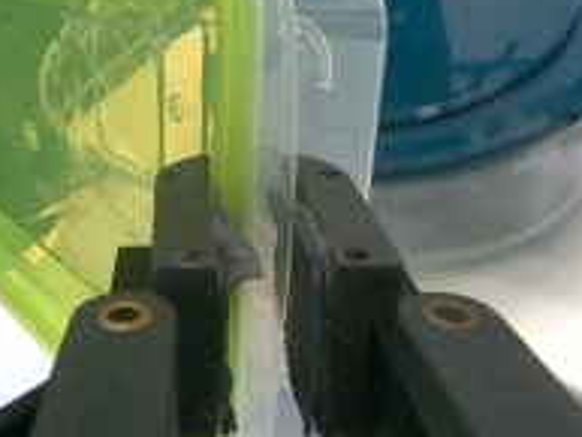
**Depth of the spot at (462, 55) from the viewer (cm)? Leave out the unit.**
21.7

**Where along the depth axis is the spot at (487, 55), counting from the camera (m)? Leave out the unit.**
0.214

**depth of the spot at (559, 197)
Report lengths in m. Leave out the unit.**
0.235

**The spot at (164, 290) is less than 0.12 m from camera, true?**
Yes.

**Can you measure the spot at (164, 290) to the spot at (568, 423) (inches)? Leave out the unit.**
1.6

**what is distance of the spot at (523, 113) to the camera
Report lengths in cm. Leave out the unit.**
19.1

